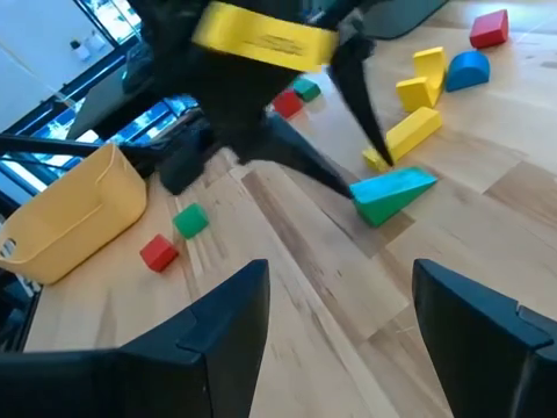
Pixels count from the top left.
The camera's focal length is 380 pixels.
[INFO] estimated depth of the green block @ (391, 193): 27 centimeters
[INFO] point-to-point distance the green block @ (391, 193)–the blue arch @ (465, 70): 15 centimeters
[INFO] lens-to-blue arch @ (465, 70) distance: 33 centimeters
